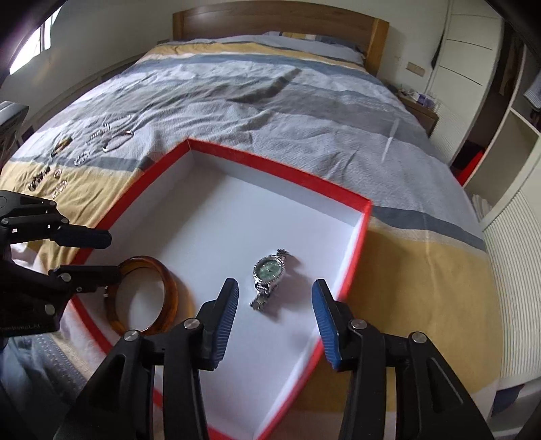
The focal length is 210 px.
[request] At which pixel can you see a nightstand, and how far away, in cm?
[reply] (419, 112), 106 cm
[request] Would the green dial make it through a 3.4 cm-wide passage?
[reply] yes
